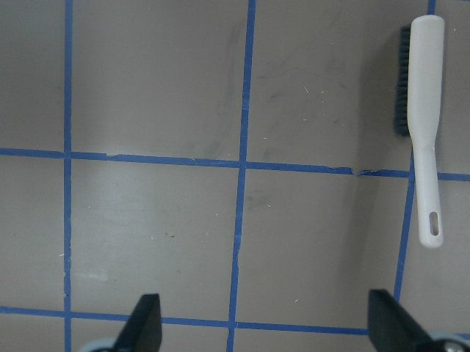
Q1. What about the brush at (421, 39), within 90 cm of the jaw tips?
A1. yes

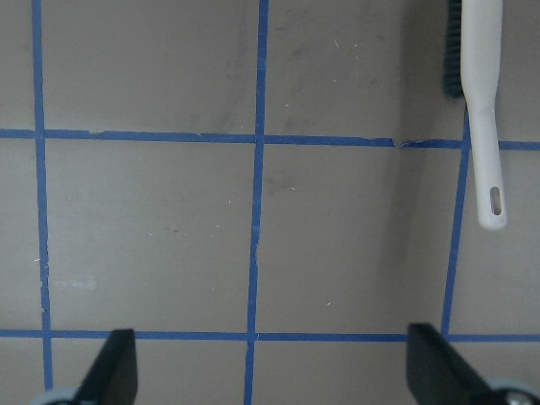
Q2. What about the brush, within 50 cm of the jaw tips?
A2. yes

